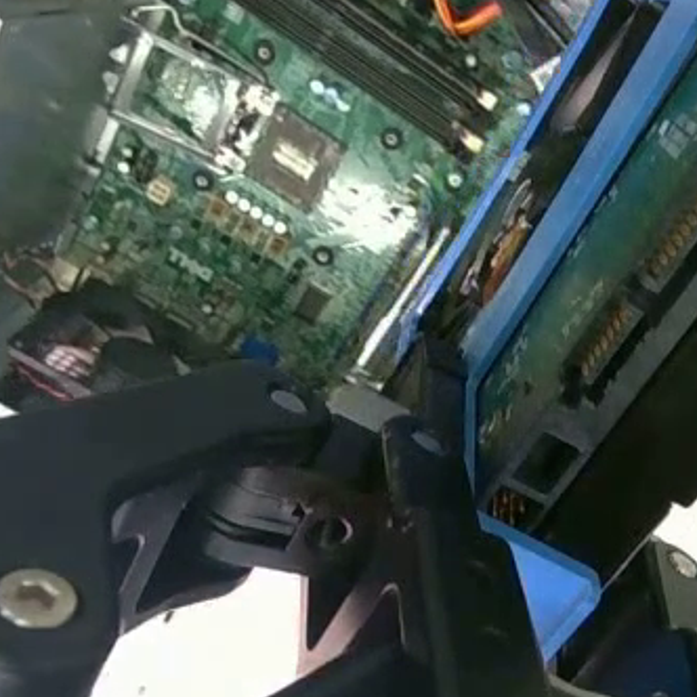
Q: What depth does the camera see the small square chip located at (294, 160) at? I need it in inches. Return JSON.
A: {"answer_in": 17.2}
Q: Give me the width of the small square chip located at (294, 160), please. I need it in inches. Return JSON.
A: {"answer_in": 1.5}
